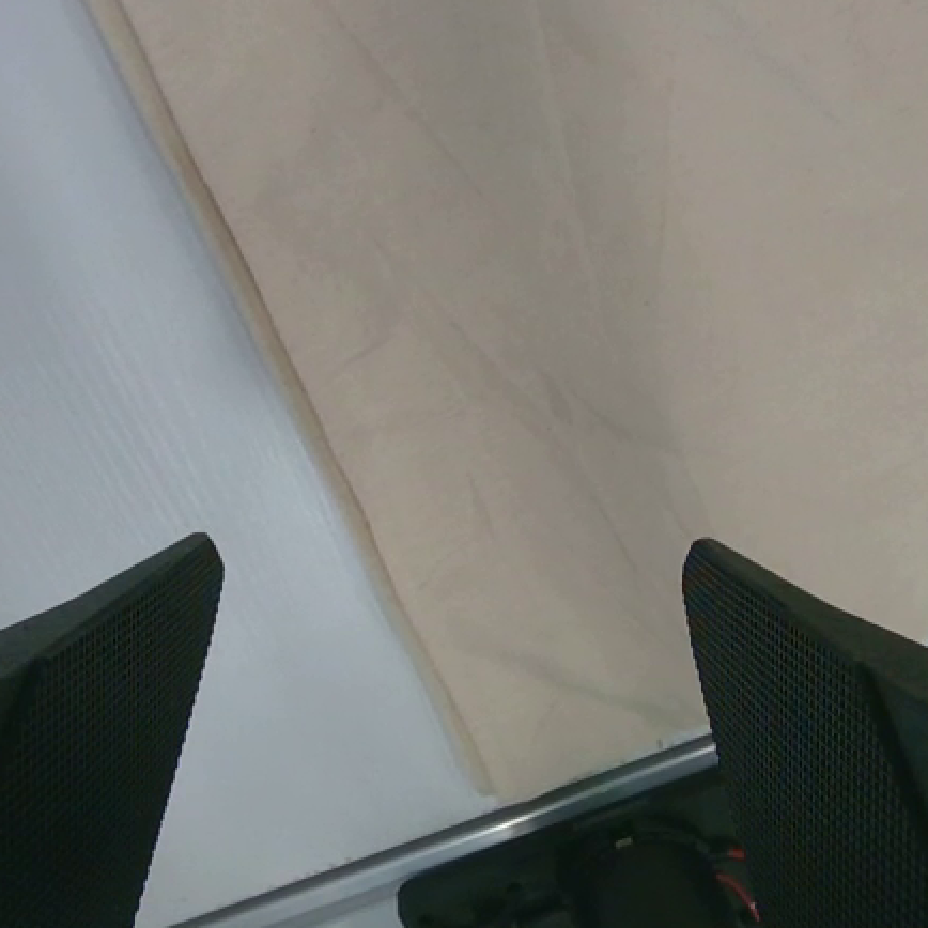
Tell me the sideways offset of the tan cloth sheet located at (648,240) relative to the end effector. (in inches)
2.5 in to the right

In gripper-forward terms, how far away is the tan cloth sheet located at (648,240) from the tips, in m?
0.154 m

